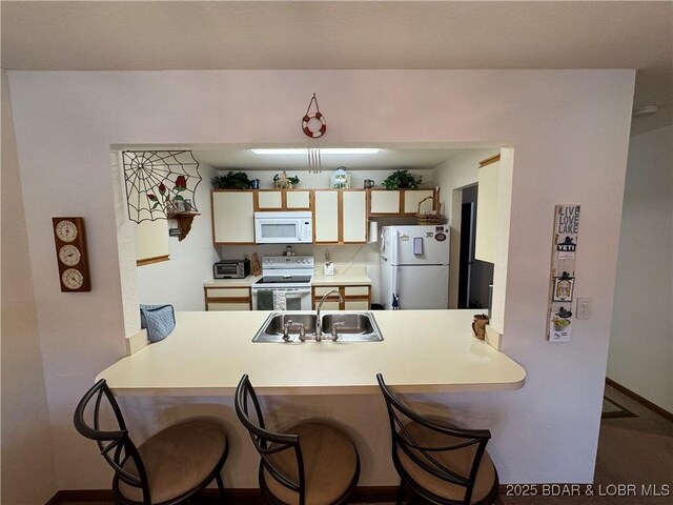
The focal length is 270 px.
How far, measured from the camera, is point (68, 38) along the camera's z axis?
3.36ft

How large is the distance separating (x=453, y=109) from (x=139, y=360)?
1977 mm

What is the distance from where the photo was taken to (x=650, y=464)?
174cm

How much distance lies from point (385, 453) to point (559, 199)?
164 centimetres

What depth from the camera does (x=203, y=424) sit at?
138cm

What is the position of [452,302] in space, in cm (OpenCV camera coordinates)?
(142, 61, 327)

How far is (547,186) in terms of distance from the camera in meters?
1.33

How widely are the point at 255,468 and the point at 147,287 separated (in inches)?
58.4

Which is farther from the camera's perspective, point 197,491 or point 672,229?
point 672,229

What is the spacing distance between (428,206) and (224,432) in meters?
3.12

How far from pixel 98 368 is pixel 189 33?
64.7 inches

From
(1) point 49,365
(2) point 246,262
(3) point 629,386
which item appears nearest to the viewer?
(1) point 49,365

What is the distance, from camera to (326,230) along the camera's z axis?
347 cm

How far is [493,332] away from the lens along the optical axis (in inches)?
57.7

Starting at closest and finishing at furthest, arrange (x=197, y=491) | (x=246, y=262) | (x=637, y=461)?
(x=197, y=491) < (x=637, y=461) < (x=246, y=262)

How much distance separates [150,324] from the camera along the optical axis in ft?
5.00

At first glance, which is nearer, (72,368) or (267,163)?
(72,368)

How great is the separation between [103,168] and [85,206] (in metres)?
0.21

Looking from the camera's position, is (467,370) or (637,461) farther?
(637,461)

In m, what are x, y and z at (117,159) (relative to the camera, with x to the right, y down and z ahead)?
(-1.10, -0.47, 1.35)

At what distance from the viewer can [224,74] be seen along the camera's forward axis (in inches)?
50.3

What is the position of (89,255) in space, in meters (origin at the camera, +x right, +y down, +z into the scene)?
(-1.23, 0.01, 1.34)

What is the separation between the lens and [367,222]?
348 centimetres
